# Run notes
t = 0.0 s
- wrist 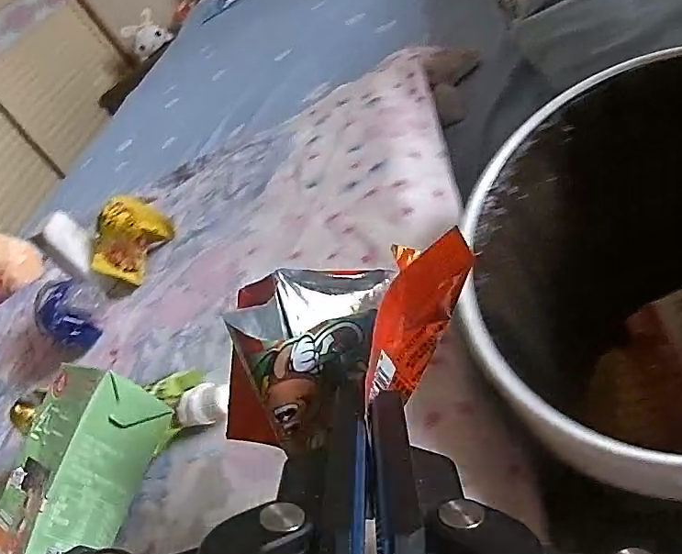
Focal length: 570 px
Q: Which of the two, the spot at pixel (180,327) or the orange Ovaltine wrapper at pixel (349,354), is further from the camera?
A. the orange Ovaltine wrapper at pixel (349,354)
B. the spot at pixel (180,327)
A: B
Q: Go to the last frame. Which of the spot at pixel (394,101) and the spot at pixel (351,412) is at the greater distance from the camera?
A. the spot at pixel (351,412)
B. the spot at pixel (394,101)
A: B
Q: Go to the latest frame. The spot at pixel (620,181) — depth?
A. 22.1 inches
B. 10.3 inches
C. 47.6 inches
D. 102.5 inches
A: B
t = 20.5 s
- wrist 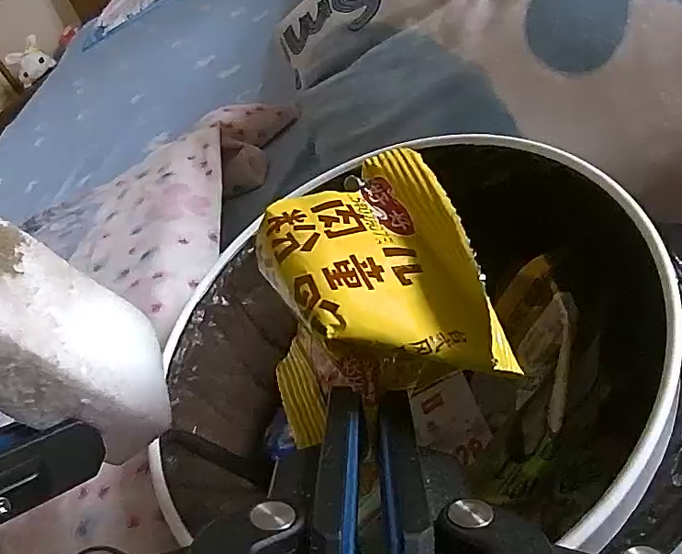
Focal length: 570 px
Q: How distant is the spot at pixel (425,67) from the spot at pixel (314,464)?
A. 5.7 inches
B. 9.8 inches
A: B
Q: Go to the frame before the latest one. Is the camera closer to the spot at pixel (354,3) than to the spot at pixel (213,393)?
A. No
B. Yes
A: A
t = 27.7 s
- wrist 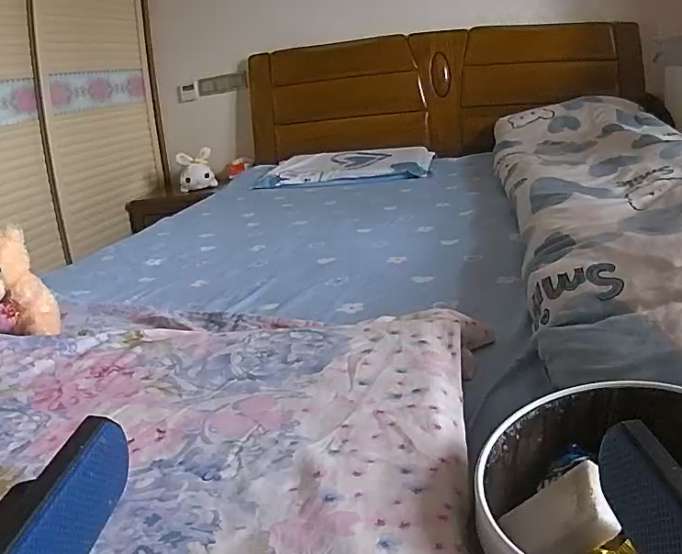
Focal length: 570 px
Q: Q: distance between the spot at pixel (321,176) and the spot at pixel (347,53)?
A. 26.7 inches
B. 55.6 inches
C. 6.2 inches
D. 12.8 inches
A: A
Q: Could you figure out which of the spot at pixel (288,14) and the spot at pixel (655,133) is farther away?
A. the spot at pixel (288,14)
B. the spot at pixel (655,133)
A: A
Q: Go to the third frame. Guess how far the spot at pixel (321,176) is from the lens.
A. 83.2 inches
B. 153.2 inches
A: A
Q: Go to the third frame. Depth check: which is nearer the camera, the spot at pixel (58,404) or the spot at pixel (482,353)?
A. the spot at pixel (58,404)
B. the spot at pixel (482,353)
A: A
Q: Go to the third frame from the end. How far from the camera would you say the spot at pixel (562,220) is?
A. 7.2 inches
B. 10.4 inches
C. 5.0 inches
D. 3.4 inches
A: B
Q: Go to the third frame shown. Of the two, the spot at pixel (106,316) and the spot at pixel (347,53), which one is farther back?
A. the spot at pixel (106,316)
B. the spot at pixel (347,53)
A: B
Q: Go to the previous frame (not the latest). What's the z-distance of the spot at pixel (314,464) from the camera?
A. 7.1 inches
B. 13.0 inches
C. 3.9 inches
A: C
